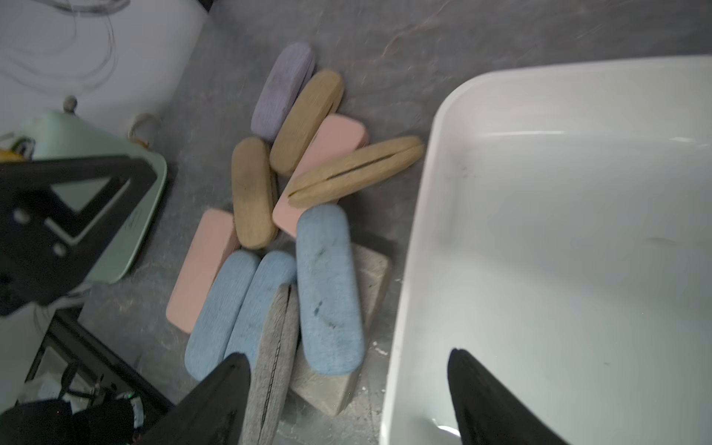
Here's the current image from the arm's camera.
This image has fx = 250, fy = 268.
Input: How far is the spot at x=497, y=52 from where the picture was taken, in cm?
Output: 31.1 centimeters
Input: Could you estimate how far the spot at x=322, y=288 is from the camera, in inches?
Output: 9.7 inches
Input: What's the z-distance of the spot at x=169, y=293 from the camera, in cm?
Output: 40.7 centimeters
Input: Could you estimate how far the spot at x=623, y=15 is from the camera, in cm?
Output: 27.2 centimeters
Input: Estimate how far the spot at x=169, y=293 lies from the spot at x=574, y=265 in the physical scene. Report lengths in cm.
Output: 53.8 centimeters
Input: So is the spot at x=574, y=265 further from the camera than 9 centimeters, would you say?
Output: yep
